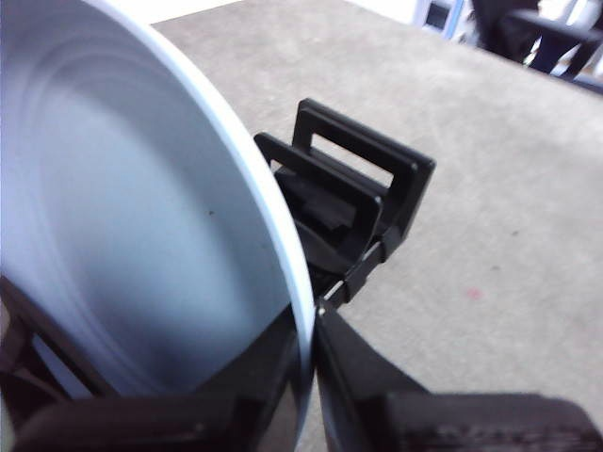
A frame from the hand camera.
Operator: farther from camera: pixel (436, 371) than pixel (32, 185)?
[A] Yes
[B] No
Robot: A
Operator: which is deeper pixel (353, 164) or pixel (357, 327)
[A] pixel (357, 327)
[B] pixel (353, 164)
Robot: B
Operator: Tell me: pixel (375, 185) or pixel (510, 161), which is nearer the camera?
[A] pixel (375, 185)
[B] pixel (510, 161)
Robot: A
